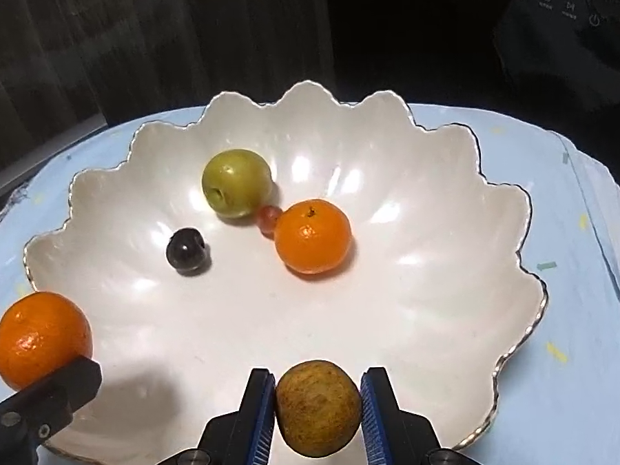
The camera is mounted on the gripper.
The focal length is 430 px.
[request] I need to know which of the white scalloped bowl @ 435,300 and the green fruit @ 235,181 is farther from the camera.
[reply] The green fruit.
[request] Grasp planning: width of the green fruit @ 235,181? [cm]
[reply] 4.7 cm.
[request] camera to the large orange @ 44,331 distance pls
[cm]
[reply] 13.2 cm.
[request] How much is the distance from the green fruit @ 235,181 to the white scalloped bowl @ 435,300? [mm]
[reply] 143 mm.
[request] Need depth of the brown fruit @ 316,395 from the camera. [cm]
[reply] 10.9 cm.
